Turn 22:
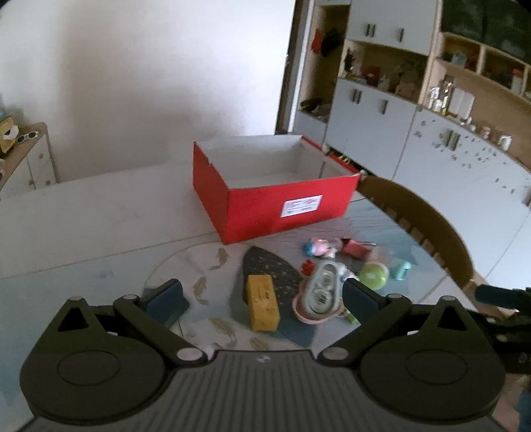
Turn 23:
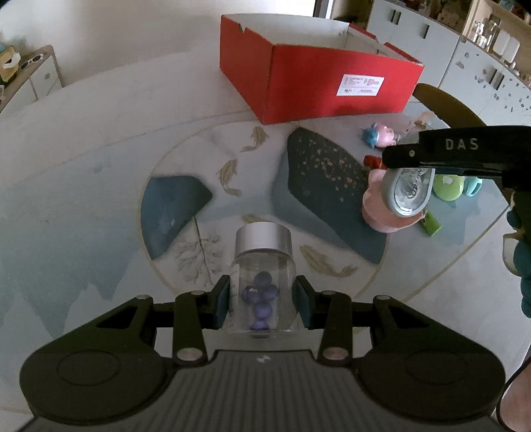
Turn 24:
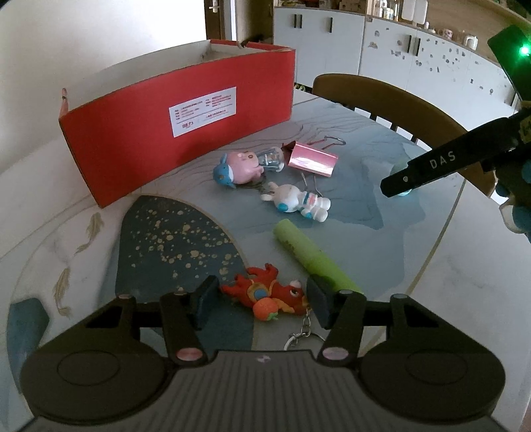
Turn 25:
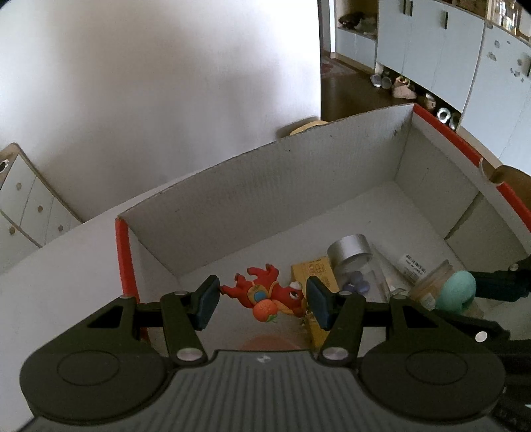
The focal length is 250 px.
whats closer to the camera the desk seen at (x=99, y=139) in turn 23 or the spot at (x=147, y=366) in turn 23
the spot at (x=147, y=366) in turn 23
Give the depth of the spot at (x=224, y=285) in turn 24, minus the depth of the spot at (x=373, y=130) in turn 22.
-1970 mm
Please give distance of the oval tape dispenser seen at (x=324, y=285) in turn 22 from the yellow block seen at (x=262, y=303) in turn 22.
about 87 mm
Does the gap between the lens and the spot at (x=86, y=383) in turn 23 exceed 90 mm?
no
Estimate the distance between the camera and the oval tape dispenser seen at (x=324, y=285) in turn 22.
about 322 mm
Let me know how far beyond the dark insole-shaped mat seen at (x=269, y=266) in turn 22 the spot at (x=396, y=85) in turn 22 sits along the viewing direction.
about 1594 mm
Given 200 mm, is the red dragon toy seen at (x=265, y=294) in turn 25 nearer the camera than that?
yes
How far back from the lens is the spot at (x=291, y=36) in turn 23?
about 382 mm
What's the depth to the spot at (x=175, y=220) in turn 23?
about 215 mm
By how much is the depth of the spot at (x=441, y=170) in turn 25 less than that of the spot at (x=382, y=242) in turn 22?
290 mm
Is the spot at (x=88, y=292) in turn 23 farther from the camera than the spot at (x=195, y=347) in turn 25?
yes
